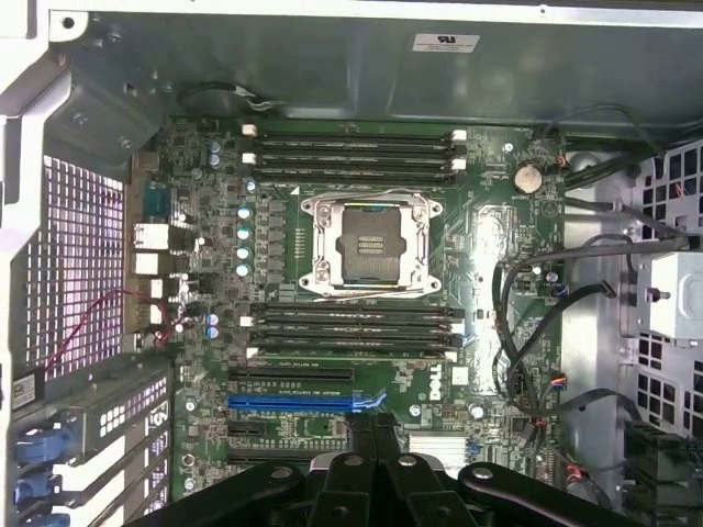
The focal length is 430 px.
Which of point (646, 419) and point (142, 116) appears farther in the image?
point (646, 419)

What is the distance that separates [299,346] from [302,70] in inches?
7.32

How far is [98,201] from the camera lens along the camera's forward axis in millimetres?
254

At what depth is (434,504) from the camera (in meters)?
0.08

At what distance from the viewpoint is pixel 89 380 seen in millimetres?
248

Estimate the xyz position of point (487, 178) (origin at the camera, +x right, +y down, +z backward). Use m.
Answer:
(0.102, -0.067, -0.321)

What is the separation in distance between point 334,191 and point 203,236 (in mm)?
103

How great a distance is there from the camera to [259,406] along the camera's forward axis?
12.41 inches

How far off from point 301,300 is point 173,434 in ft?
0.46

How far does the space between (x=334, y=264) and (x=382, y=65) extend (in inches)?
5.38

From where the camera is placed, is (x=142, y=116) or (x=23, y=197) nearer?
(x=23, y=197)

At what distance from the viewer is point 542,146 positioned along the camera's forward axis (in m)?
0.32

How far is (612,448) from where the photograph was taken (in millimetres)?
323

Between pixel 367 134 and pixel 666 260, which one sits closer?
pixel 666 260

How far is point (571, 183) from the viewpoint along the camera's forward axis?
328 mm

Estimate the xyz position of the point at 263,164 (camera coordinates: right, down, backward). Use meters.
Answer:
(-0.064, -0.076, -0.315)

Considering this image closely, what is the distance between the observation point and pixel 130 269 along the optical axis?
29.0 cm
